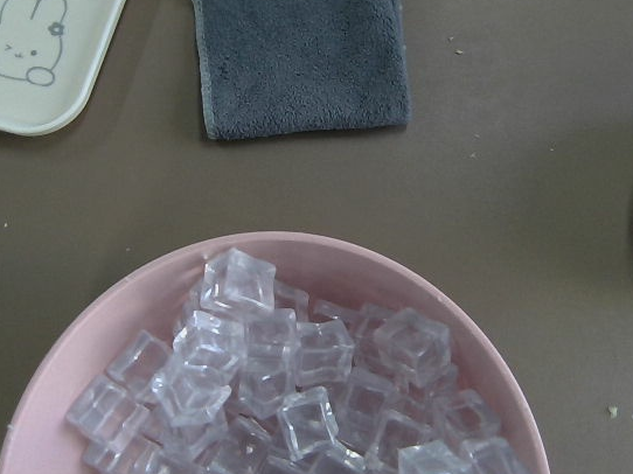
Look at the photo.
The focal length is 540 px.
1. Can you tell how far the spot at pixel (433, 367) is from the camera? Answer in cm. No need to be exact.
23 cm
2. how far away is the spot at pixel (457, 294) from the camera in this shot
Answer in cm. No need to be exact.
31 cm
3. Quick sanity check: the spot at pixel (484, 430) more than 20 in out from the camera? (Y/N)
N
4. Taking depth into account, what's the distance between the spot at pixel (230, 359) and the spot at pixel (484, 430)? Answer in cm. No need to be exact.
10 cm
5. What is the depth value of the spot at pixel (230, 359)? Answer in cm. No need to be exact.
22 cm
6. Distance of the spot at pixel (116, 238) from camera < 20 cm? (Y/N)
N
